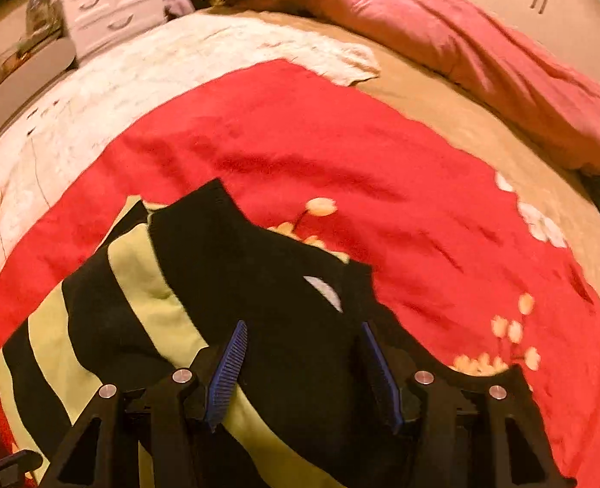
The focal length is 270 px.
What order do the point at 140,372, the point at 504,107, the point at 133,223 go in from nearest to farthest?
the point at 140,372 → the point at 133,223 → the point at 504,107

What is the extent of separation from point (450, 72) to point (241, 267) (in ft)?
1.656

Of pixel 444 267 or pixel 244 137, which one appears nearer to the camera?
pixel 444 267

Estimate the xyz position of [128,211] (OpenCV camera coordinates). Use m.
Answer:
(-0.099, -0.021, 0.130)

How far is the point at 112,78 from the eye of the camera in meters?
0.300

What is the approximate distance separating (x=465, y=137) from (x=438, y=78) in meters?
0.197

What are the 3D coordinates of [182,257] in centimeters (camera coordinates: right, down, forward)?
(-5.3, 0.5, 11.2)

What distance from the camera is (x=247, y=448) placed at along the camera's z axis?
87 millimetres

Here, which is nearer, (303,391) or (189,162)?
(303,391)

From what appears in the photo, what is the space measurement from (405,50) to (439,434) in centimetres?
57.0

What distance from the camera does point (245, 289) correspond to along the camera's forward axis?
11.7cm

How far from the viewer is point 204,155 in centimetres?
18.5

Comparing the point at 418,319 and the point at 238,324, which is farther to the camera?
the point at 418,319

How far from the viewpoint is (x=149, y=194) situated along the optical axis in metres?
0.171

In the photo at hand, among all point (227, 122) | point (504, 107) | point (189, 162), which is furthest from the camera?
point (504, 107)

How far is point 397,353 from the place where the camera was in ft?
0.280

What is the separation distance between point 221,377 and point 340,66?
40.0 cm

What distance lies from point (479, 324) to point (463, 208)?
92mm

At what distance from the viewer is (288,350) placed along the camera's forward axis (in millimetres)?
110

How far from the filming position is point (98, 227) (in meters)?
0.157

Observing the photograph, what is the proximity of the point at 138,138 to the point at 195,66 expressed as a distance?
0.644ft

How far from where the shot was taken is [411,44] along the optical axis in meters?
0.362

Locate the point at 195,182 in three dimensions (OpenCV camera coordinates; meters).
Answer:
(-0.074, -0.045, 0.176)
